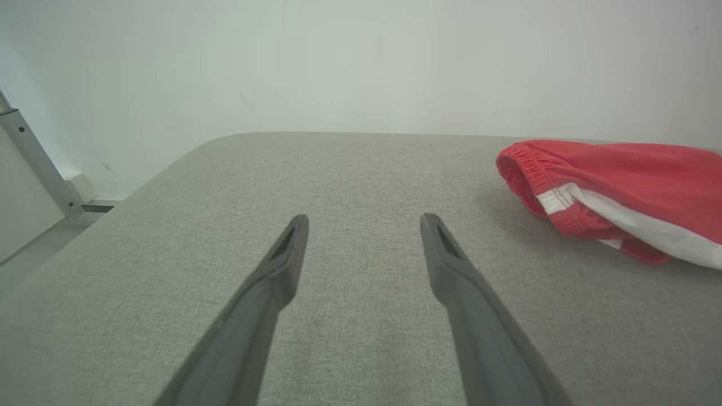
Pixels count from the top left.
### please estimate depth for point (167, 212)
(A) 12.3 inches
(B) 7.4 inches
A

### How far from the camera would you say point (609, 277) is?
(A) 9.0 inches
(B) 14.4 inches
A

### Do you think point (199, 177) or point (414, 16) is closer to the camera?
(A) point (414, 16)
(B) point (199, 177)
B

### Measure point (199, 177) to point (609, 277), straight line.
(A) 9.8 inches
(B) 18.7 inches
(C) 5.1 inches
B

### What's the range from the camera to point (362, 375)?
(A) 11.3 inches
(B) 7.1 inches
B

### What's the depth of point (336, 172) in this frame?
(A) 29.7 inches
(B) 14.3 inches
B

